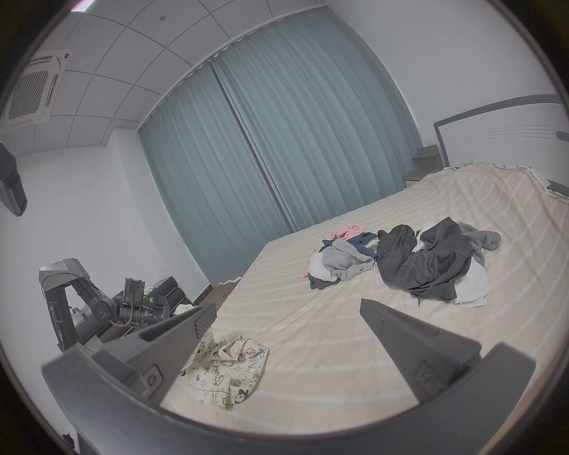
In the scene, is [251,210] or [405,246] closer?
[405,246]

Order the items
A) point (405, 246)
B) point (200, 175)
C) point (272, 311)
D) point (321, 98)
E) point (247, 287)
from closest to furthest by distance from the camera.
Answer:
1. point (405, 246)
2. point (272, 311)
3. point (247, 287)
4. point (321, 98)
5. point (200, 175)

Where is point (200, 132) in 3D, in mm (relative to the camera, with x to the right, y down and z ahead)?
(-1024, -1161, 1551)

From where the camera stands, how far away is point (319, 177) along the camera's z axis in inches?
59.97

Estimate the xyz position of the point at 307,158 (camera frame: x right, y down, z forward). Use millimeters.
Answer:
(245, -703, 1480)

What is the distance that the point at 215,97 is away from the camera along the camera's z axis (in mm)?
1378

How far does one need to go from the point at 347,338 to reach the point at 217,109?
220.9 cm

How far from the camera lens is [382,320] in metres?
0.065

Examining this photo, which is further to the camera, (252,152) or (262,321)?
(252,152)

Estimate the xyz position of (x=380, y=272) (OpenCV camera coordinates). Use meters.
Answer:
(0.348, 0.163, 0.484)

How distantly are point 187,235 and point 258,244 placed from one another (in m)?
1.114

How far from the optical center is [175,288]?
1716 millimetres

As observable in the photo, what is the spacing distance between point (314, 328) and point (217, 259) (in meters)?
2.006

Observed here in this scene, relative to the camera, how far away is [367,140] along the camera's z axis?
4.316 feet

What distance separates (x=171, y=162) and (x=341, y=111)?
220.5cm

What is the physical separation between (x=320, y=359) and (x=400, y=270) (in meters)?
0.312

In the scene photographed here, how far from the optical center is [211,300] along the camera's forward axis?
1.896 metres

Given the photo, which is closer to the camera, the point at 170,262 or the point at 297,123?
the point at 297,123

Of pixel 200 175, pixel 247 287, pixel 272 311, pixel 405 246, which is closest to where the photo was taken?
pixel 405 246

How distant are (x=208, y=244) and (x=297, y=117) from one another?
6.390 ft

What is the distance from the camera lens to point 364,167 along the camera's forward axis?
1.409 metres

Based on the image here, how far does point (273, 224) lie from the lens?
1792 mm

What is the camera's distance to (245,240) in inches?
76.23
